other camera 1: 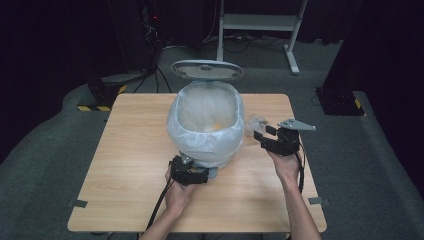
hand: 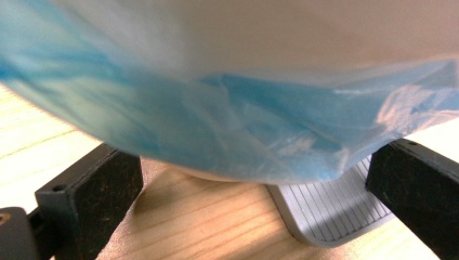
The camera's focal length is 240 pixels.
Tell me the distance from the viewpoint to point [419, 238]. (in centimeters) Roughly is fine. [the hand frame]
7 cm.

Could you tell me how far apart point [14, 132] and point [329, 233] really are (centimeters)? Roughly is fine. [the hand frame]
14 cm.

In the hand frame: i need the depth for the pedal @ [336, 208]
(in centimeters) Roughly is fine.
8 cm.

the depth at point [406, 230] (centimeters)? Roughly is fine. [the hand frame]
9 cm.

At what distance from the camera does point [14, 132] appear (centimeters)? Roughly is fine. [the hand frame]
11 cm.

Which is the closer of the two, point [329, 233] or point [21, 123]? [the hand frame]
Point [329, 233].

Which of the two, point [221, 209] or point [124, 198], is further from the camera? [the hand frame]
Point [221, 209].

